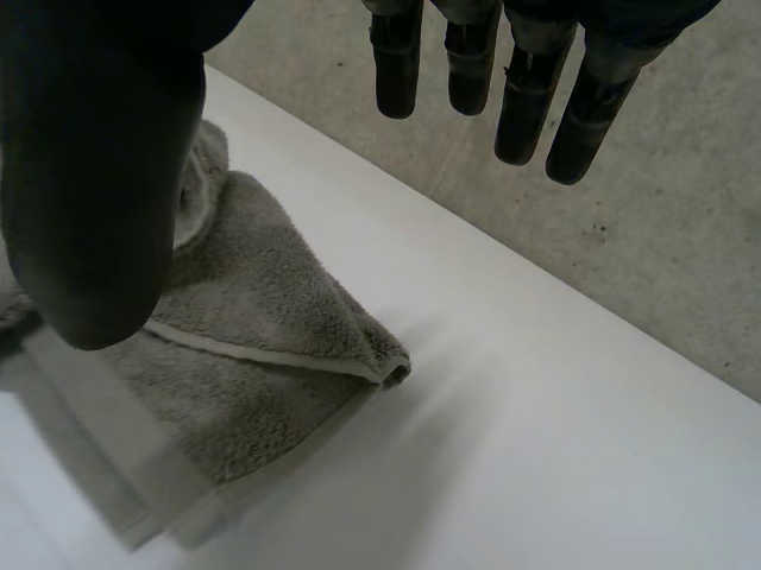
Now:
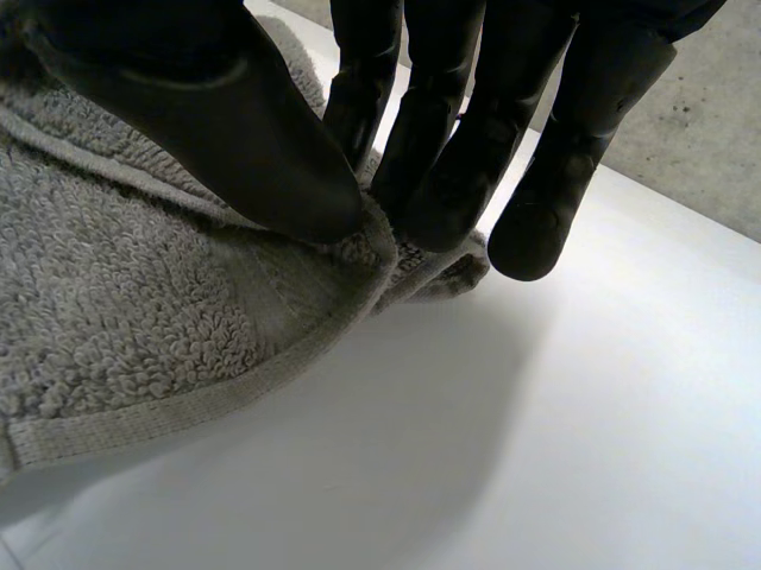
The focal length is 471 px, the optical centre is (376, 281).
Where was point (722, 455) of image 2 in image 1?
[603, 536]
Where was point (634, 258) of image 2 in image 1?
[553, 358]
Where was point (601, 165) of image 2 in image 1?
[536, 267]
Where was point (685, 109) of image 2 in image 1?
[602, 228]
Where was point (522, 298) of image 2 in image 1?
[454, 396]
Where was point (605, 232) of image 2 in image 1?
[531, 333]
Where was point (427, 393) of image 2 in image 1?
[368, 482]
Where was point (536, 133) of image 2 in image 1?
[483, 235]
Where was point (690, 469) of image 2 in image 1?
[576, 549]
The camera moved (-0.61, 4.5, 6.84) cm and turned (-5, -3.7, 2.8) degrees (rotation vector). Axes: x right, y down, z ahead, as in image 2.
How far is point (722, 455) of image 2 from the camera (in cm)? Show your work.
In image 1: (603, 536)
Lens distortion: small
With the camera's turn undone = (603, 536) rotated by (5, 3.7, -2.8) degrees = (643, 481)
Parallax in x = 643 - 722 = -79 px
Pixels from centre = 643 - 376 = 267 px
Depth = (focal length * move right - pixels from centre * move ahead) / parallax = (471 * (-0.61) - 267 * 6.84) / (-79) = (-287.31 - 1826.28) / (-79) = -2113.59 / (-79) = 26.8 cm
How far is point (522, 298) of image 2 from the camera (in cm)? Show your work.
In image 1: (454, 396)
Lens distortion: small
With the camera's turn undone = (454, 396) rotated by (5, 3.7, -2.8) degrees = (489, 350)
Parallax in y = 350 - 298 = 52 px
Pixels from centre = 350 - 281 = 69 px
Depth = (focal length * move down - pixels from centre * move ahead) / parallax = (471 * 4.5 - 69 * 6.84) / 52 = (2119.5 - 471.96) / 52 = 1647.54 / 52 = 31.7 cm
